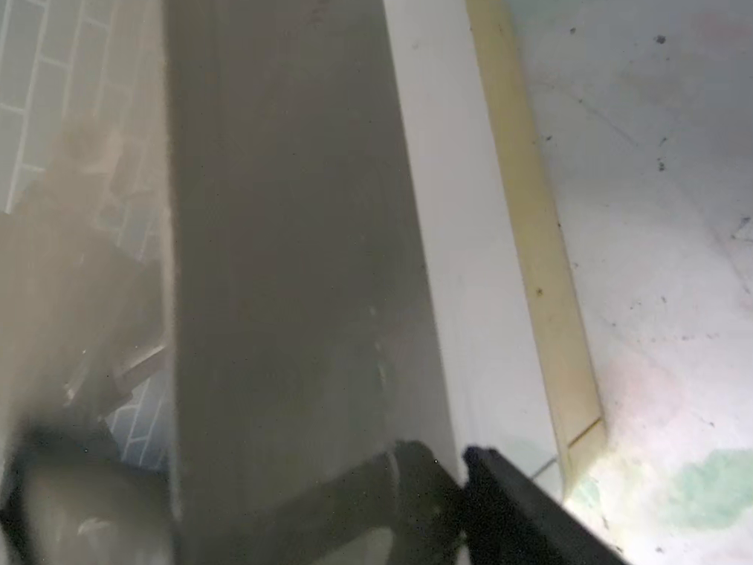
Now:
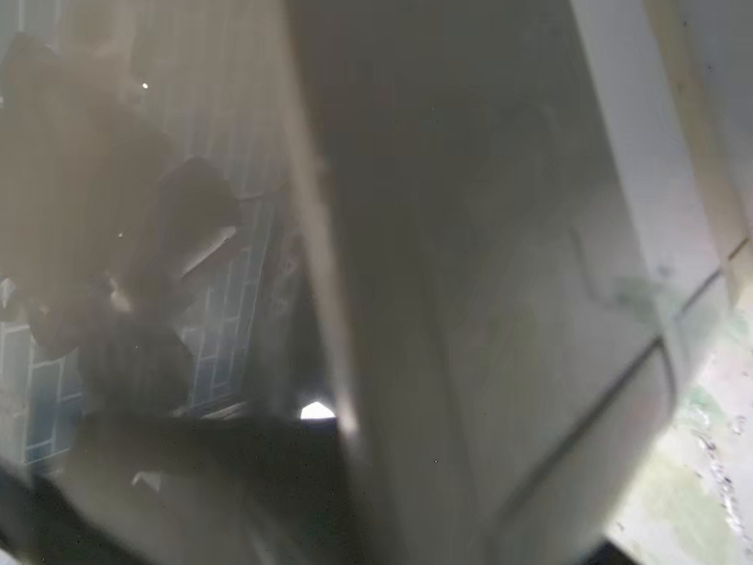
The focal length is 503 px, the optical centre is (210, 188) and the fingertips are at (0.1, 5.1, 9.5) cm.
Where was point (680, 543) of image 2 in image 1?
out of view
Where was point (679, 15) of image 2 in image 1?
[554, 218]
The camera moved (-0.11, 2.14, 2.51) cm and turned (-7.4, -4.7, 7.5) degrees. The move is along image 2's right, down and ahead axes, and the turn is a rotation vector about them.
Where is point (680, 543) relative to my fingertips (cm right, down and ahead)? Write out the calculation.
Match in image 1: out of view, so can't triangulate
Depth ≈ 18.4 cm
Right of the camera ≈ 17.3 cm
Down from the camera ≈ 12.1 cm
Offset = (right, down, depth) - fingertips = (17.3, 12.1, 18.4) - (0.1, 5.1, 9.5) = (17.2, 7.0, 8.9) cm
Is that point where the fingertips would close? no
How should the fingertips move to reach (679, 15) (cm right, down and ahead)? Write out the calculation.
Match in image 1: (554, 218)
Lens distortion: small, but non-square pixels can throw off triangulation
Depth ≈ 17.9 cm
Right of the camera ≈ 16.7 cm
Down from the camera ≈ -5.8 cm
Offset = (right, down, depth) - fingertips = (16.7, -5.8, 17.9) - (0.1, 5.1, 9.5) = (16.6, -10.9, 8.4) cm
Is that point where the fingertips would close? no
